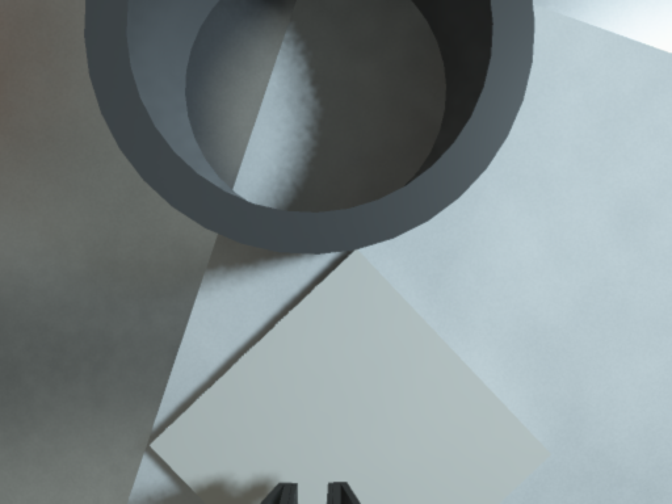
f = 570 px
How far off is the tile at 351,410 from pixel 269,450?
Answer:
26 millimetres.
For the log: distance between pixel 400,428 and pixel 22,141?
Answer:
137 millimetres.
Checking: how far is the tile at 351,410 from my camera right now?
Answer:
163 millimetres.
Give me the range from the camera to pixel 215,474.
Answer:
163 millimetres.
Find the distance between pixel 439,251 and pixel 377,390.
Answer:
44 millimetres.
